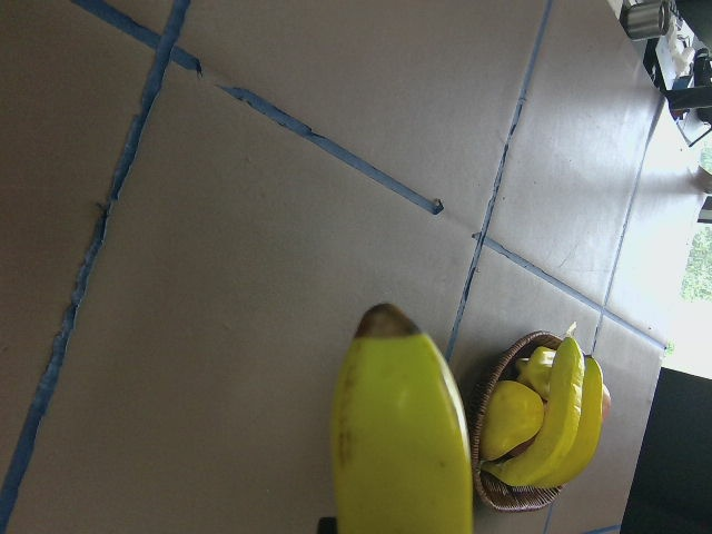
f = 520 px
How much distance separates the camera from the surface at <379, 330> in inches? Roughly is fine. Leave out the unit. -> 5
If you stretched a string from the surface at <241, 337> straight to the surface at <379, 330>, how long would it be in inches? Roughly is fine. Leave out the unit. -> 11
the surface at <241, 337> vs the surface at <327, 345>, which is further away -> surface at <327, 345>
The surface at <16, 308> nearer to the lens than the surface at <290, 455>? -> yes
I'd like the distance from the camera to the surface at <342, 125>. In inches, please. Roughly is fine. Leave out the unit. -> 17
